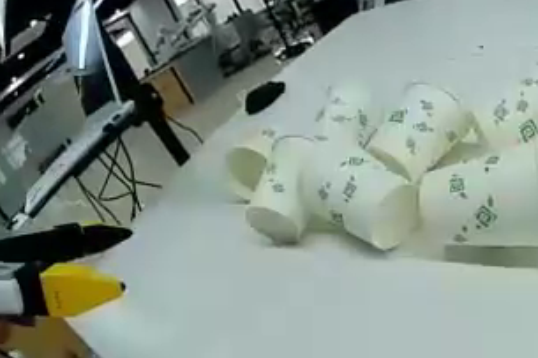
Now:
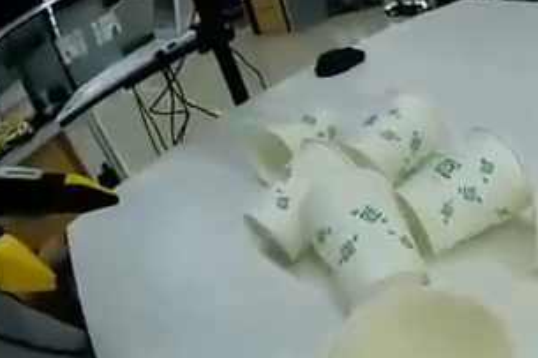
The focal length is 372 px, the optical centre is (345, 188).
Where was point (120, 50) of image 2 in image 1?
[38, 167]
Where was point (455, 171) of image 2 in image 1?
[405, 116]
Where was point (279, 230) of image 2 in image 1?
[283, 208]
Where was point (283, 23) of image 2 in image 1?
[184, 98]
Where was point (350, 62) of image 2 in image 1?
[273, 95]
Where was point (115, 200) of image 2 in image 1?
[130, 233]
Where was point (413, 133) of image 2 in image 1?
[359, 111]
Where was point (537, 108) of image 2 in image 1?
[446, 71]
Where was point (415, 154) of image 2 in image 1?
[365, 129]
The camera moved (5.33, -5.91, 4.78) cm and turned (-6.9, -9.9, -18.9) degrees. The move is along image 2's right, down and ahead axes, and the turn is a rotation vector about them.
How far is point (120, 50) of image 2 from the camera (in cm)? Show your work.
In image 1: (38, 167)
Lens distortion: too large to triangulate
Depth by eye ≈ 468.3 cm
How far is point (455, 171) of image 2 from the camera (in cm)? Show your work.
In image 1: (405, 116)
Lens distortion: small
Corrected for the turn = (405, 116) rotated by (6.9, 9.9, 18.9) degrees = (505, 101)
Parallax in y = 101 - 171 = -70 px
Pixels from centre = 101 - 188 = -87 px
Depth = (focal length × move down - pixels from centre × move ahead) / parallax = (372 × (-5.91) - (-87) × 4.78) / (-70) = (-2198.52 - (-415.86)) / (-70) = -1782.66 / (-70) = 25.5 cm
